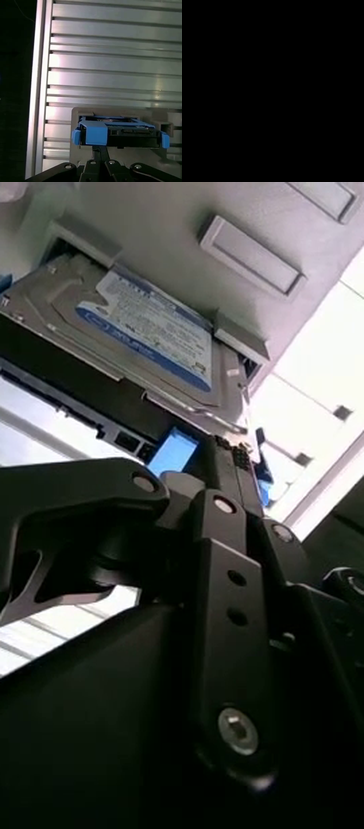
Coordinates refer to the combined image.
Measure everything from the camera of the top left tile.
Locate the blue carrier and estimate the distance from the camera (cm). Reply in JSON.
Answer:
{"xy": [96, 134], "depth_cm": 18.1}

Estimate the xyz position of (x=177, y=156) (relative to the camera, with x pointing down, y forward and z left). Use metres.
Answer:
(0.150, 0.341, -0.200)

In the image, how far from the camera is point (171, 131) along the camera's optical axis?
0.299m

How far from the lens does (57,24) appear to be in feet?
1.142

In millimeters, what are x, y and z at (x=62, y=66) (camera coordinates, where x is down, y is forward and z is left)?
(-57, 344, 65)

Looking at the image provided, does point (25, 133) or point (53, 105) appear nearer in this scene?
point (53, 105)

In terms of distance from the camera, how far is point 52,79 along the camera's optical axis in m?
0.343

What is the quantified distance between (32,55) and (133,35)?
96.1 cm

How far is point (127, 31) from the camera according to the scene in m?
0.351

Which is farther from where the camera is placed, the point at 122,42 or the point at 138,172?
the point at 122,42

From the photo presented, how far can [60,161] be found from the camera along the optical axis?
333mm

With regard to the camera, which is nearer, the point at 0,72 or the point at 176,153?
the point at 176,153

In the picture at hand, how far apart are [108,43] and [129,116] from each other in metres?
0.173

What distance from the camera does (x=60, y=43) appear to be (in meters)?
0.348

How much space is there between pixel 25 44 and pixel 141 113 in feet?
3.561

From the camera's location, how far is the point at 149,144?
0.610ft

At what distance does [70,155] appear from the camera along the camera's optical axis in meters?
0.326

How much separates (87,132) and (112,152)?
152 millimetres
